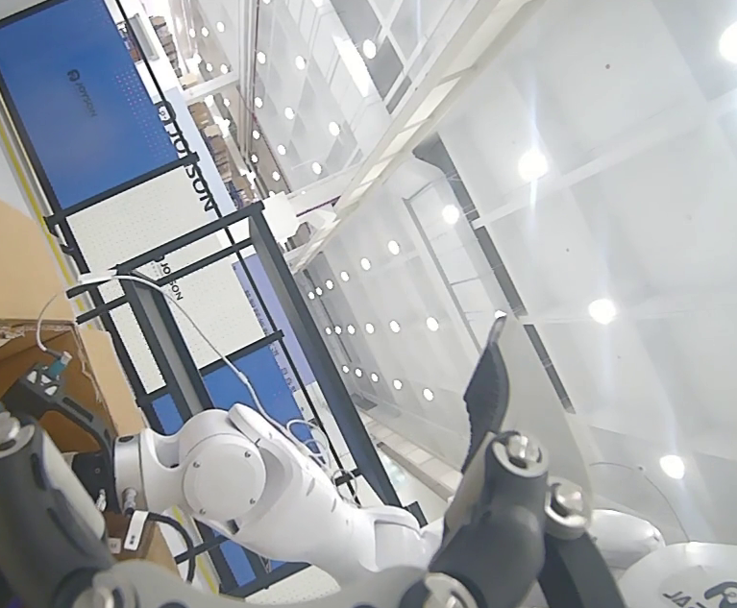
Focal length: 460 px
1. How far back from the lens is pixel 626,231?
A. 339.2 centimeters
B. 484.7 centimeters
B
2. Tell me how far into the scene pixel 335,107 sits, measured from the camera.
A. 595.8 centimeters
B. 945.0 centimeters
A
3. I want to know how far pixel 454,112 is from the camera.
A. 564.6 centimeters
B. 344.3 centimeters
A
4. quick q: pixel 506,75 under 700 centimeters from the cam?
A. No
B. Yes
B
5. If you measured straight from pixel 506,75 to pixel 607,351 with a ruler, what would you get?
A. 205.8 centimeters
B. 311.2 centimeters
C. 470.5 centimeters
B
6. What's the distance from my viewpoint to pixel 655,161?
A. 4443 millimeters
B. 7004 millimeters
A
